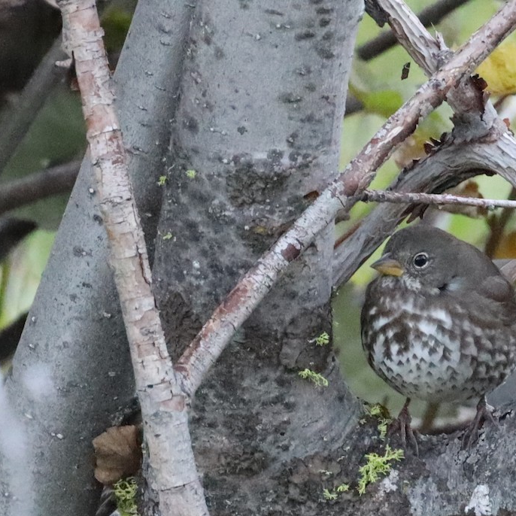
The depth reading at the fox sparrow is 33.8 inches.
